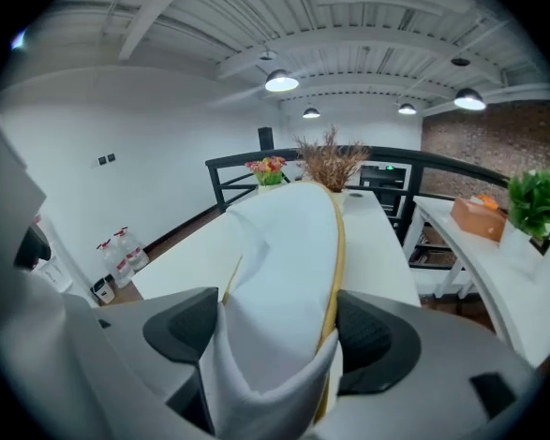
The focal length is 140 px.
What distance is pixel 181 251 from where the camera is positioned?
1.220 ft

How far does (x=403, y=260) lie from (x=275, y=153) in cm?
80.1

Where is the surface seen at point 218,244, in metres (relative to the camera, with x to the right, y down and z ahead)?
(-0.160, 0.070, 0.385)

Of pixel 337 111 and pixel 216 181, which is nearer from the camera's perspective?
pixel 216 181

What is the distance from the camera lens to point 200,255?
0.351 meters

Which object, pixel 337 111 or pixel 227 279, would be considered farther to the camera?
pixel 337 111

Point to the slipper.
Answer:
[289, 258]

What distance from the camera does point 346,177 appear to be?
35.9cm

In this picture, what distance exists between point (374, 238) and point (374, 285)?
156mm

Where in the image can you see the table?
[376,238]

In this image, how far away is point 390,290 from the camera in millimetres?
186

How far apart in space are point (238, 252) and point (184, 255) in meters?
0.164

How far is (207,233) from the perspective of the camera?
0.453 meters

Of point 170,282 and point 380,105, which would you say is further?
point 380,105

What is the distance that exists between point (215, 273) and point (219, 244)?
0.369 ft

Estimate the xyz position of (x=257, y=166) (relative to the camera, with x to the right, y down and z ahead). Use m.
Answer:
(-0.080, -0.241, 0.610)

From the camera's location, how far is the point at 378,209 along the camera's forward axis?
18.00 inches

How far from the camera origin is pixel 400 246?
0.272 meters

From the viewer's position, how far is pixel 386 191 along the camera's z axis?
667 millimetres
